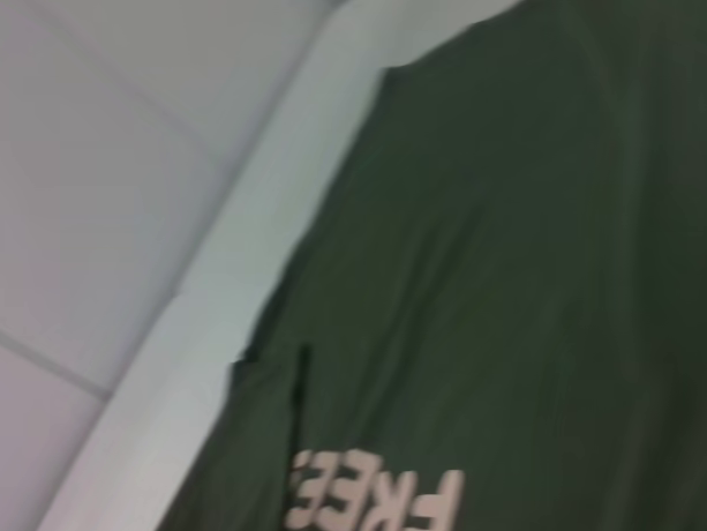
Can you tell how far pixel (326, 73) is from the camera?
Answer: 42.7 inches
Can you tell how far pixel (9, 200) is from the camera?
Answer: 35.0 inches
Can you tell how far pixel (381, 14) is from the camera?
Answer: 41.7 inches
